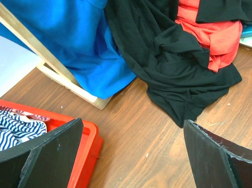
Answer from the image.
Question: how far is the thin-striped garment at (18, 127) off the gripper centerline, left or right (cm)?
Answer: Something like 30.4 centimeters left.

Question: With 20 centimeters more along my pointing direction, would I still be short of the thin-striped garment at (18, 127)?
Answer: no

